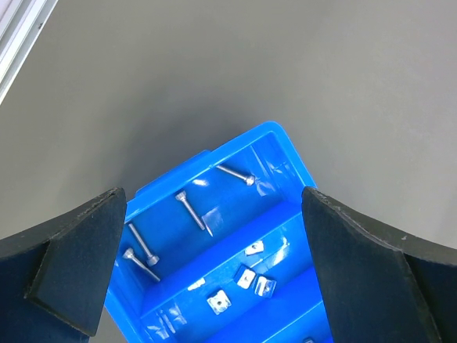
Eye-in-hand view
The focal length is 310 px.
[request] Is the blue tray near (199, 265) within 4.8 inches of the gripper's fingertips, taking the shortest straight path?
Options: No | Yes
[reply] No
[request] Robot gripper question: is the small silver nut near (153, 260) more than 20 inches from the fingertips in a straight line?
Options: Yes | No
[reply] No
